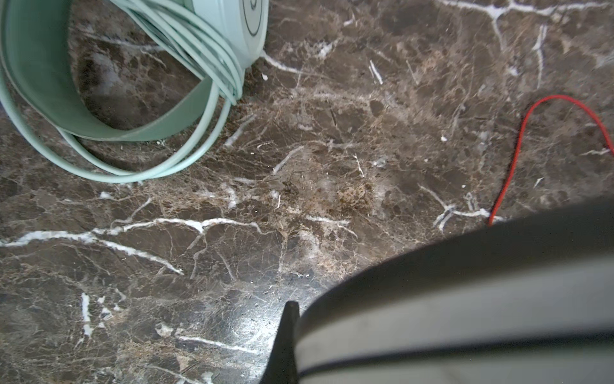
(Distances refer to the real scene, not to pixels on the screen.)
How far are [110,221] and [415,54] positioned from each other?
353 mm

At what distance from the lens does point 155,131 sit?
0.166 m

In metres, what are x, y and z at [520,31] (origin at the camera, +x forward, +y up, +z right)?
(0.253, 0.176, 0.255)

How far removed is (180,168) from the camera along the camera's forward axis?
195mm

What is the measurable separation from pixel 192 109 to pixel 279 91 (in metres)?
0.089

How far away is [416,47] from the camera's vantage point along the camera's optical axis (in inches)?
9.35

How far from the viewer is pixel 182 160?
0.634ft

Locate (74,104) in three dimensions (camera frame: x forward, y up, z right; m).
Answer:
(0.182, 0.069, -0.195)

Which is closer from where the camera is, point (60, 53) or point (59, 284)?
point (60, 53)

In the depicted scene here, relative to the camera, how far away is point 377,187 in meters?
0.237

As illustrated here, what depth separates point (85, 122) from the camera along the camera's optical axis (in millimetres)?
175

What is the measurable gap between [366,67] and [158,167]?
0.218 meters

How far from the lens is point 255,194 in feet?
0.724

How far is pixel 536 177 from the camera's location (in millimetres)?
262

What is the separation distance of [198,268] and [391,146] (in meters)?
0.236

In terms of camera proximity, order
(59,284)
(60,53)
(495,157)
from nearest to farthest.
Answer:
(60,53)
(59,284)
(495,157)

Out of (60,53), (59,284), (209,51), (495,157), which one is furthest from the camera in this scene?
(495,157)

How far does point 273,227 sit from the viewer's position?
224 millimetres

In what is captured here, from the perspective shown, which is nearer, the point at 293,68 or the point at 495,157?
the point at 293,68

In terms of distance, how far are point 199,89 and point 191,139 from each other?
35 millimetres

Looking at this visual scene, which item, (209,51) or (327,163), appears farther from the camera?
(327,163)

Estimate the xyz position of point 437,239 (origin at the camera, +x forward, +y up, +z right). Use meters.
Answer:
(0.247, -0.052, 0.153)

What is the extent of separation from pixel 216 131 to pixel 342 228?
15.4 cm
